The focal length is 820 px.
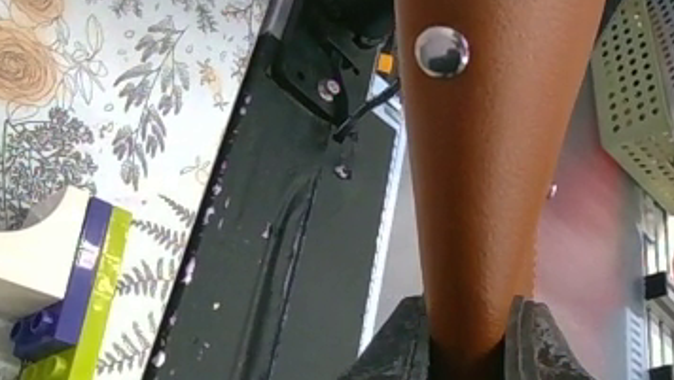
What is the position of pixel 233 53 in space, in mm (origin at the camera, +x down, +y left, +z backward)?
(-80, 58, -500)

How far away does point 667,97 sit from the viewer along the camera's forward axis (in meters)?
0.816

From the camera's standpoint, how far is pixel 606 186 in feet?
2.778

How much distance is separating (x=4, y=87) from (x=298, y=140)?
6.83 inches

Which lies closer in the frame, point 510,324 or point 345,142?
point 510,324

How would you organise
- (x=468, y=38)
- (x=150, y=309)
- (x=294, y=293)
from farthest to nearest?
(x=294, y=293)
(x=150, y=309)
(x=468, y=38)

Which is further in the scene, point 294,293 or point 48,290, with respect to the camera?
point 294,293

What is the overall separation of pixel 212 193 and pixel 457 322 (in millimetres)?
347

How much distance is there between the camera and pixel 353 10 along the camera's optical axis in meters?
0.547

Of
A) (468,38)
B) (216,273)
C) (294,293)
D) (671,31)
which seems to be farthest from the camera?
(671,31)

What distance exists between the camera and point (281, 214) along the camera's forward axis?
48.2cm

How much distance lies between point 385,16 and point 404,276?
0.174 metres

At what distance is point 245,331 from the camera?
1.423 feet

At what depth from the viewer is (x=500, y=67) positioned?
0.345ft

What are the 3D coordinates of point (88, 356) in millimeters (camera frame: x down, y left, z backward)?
(65, 95, -336)

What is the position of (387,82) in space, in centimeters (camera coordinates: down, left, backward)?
(-7.8, -3.8, -59.9)

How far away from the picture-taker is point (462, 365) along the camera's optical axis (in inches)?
4.63

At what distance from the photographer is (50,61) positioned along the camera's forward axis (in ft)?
1.342

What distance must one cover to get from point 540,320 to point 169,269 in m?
0.316

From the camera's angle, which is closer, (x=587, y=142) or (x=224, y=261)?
(x=224, y=261)

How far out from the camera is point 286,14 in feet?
1.791

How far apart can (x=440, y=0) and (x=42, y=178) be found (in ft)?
1.035

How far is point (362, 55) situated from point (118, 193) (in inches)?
8.81
